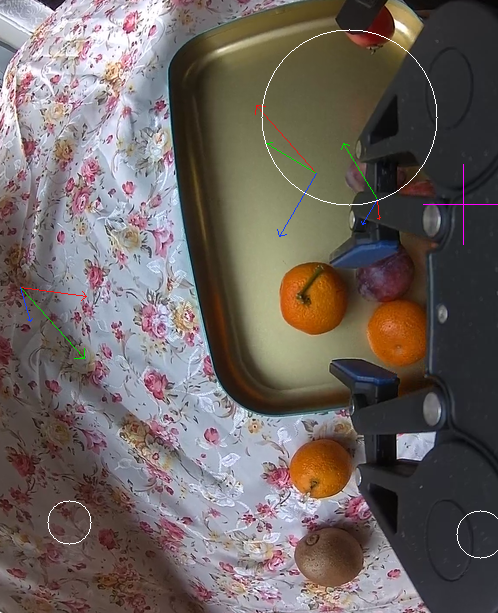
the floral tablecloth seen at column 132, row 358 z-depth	260 mm
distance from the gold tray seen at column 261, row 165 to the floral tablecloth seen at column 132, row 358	188 mm
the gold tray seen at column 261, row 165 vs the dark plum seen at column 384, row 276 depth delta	47 mm
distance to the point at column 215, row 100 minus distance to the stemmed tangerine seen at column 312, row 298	45 mm
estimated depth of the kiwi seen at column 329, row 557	176 mm
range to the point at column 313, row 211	210 mm
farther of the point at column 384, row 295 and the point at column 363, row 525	The point at column 363, row 525
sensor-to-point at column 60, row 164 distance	275 mm
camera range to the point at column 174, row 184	235 mm
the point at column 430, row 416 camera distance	58 mm
